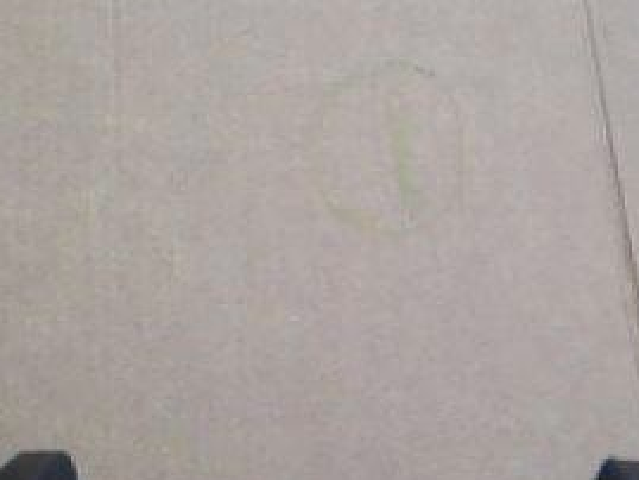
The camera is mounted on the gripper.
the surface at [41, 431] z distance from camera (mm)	308
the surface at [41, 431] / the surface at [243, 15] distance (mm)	135
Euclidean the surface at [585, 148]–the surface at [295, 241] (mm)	89
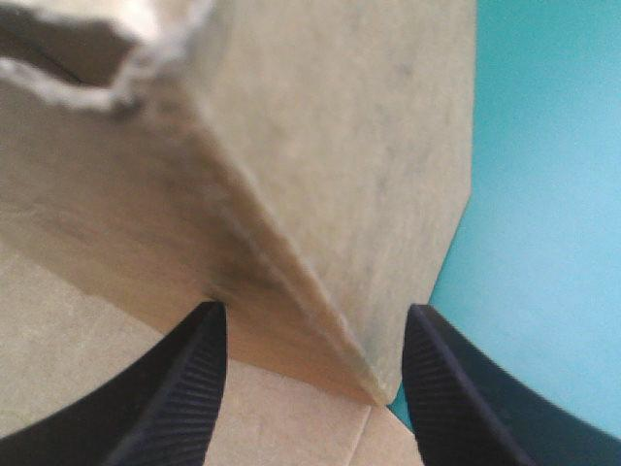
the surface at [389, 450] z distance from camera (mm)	191
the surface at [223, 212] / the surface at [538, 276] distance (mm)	170
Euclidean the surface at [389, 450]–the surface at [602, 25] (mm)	215
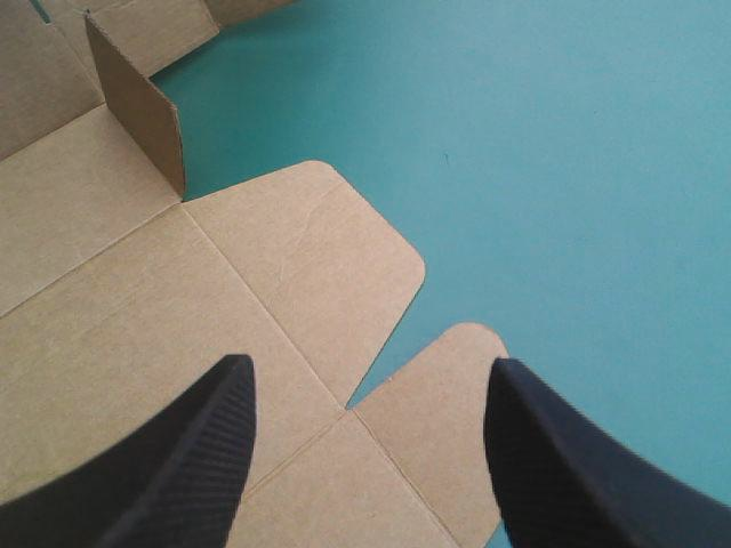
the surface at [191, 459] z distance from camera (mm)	83
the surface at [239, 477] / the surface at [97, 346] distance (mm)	268
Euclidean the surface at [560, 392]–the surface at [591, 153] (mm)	172
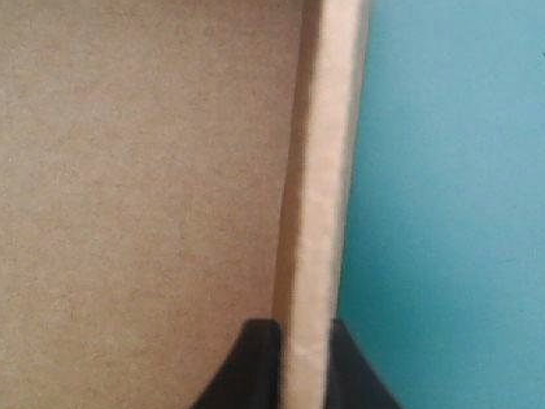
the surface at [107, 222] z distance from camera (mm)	190
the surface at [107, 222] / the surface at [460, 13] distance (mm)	126
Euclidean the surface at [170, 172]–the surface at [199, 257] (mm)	26
